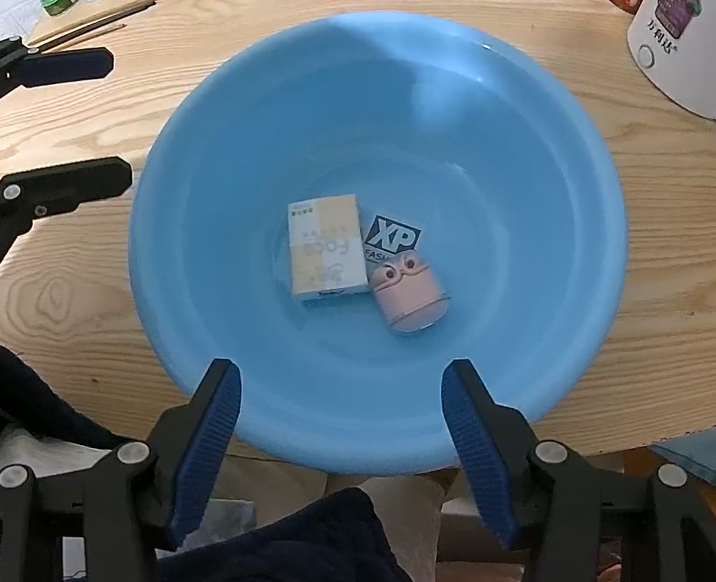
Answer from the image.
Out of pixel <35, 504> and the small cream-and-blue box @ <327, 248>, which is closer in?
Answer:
Pixel <35, 504> is in front.
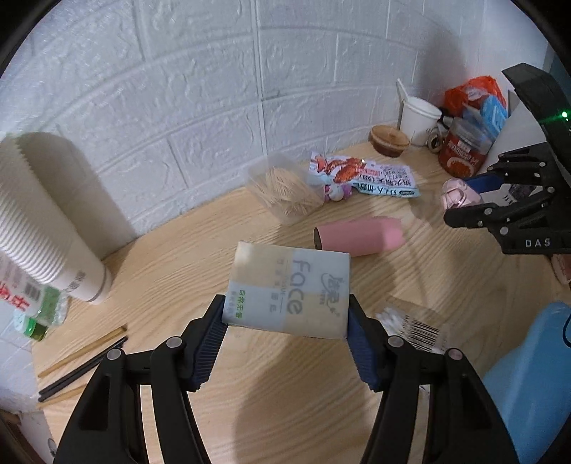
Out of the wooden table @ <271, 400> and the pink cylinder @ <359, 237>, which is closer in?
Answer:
The wooden table is in front.
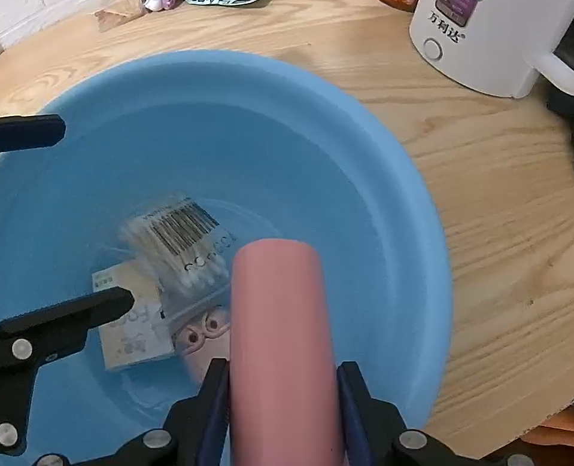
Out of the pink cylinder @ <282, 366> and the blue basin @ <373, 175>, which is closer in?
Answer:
The pink cylinder is in front.
